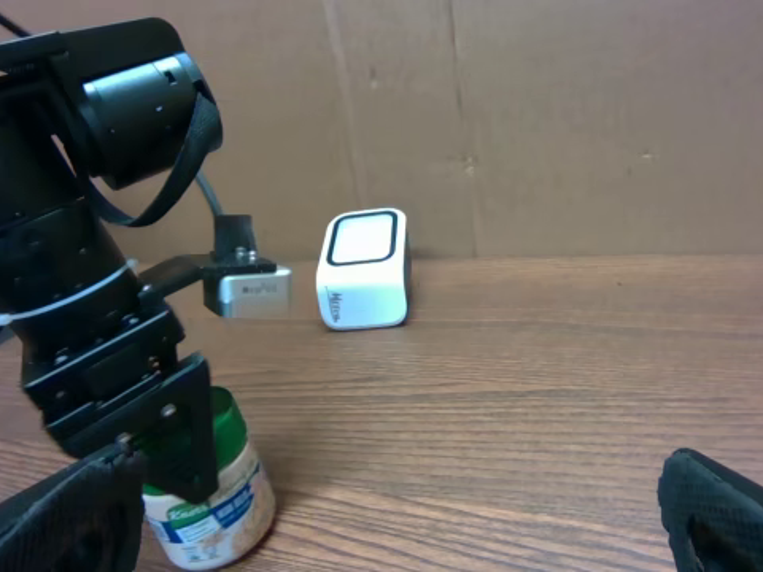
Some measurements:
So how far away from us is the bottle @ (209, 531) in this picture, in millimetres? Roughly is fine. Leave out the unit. 278
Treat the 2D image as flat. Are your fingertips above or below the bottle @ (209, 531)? above
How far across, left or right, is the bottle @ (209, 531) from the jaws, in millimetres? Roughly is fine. left by 113
